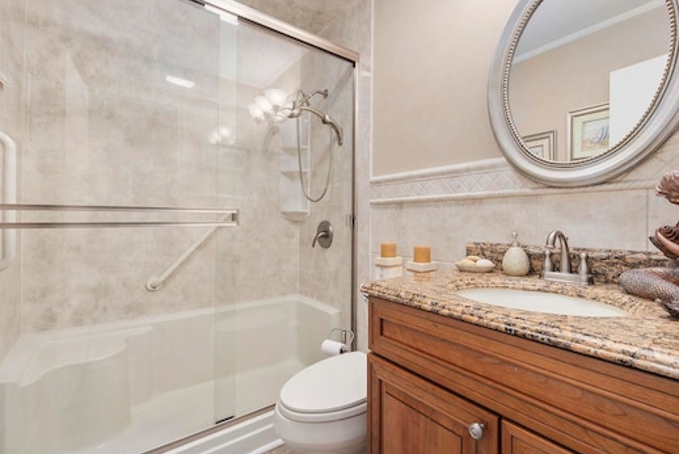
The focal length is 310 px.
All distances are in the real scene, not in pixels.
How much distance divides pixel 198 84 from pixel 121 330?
140 centimetres

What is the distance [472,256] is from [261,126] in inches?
61.0

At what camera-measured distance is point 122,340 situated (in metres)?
1.78

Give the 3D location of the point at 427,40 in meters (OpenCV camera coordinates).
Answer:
(0.42, -0.88, 1.44)

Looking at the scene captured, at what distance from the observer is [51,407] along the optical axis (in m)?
1.46

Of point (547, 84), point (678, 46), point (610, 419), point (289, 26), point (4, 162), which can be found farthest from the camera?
point (289, 26)

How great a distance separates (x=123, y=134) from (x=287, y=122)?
0.90 metres

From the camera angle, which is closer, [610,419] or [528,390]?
[610,419]

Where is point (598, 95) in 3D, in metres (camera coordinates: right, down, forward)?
(0.81, -0.41, 0.89)

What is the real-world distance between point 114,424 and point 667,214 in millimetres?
2298

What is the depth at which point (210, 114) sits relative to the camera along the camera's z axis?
1.87 metres

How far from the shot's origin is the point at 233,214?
1.67 m

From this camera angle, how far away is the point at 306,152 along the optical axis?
2.15m

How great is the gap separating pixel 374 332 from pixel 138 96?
71.6 inches

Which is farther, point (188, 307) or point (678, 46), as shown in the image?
point (188, 307)

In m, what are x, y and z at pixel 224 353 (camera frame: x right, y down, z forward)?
(-0.62, 0.70, 1.82)

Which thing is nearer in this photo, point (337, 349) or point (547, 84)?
point (547, 84)

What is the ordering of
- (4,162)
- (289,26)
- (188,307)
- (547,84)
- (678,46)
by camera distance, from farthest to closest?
(188,307) → (289,26) → (4,162) → (547,84) → (678,46)

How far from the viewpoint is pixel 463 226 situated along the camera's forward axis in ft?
4.22

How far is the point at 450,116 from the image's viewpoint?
1.34 m

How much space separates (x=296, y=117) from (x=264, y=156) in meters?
0.34

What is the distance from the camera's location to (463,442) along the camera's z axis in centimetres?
66

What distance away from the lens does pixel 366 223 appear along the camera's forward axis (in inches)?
70.9
